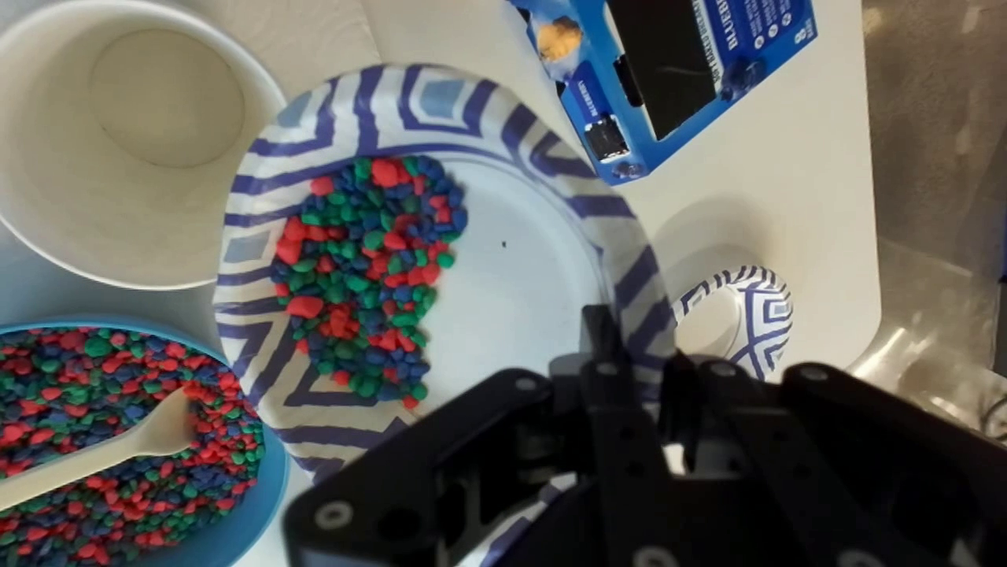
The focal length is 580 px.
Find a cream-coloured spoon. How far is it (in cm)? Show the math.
Pixel: (159, 438)
Opposite edges: (15, 505), (188, 415)
Apparent size = √((188 − 15)² + (505 − 415)²) = 195 px
Real size ≈ 8.6 cm
Depth = focal length × real size ÷ apparent size = 580 × 8.6 ÷ 195 = 25.6 cm
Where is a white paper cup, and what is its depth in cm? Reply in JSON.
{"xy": [142, 101], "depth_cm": 25.4}
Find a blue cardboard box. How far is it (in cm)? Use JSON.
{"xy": [651, 61], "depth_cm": 32.0}
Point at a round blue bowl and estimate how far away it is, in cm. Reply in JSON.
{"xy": [215, 542], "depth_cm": 31.5}
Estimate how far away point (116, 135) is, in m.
0.25
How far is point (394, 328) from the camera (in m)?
0.21
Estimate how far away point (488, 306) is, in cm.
20.6
